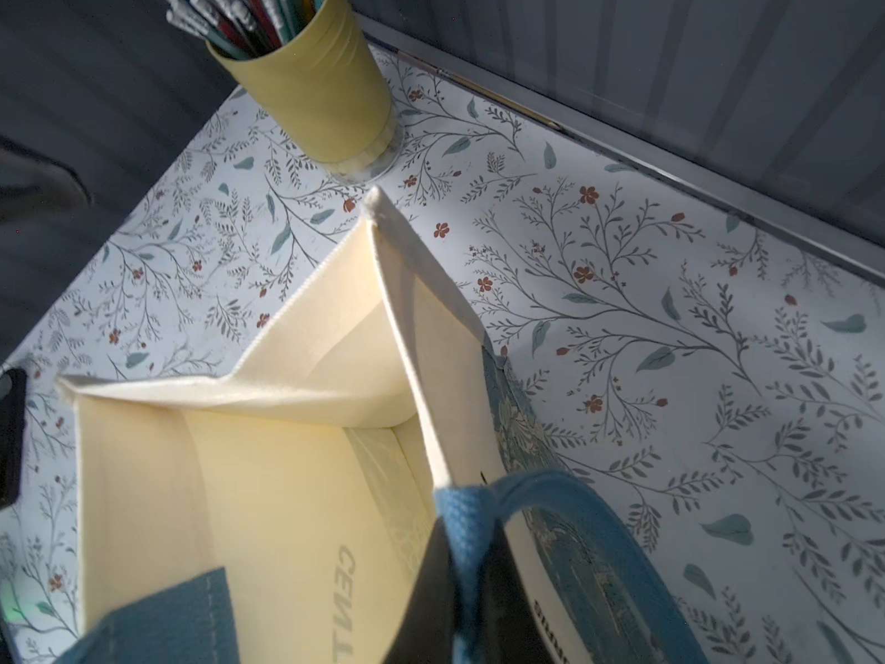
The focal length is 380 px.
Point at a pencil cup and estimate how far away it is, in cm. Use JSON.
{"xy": [319, 86], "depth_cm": 30.0}
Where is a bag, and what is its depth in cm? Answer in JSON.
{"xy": [182, 498], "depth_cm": 12.8}
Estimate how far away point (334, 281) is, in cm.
11.8
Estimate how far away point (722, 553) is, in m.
0.257
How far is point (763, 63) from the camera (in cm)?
26.4
